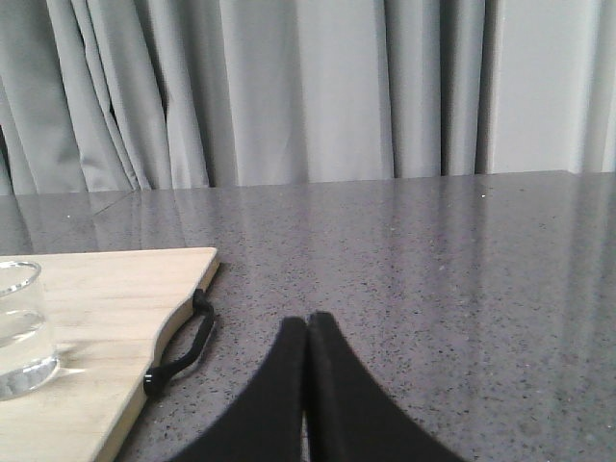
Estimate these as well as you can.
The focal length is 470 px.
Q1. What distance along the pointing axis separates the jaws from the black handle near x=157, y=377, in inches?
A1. 4.9 in

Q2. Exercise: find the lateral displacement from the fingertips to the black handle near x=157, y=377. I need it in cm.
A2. left 8.7 cm

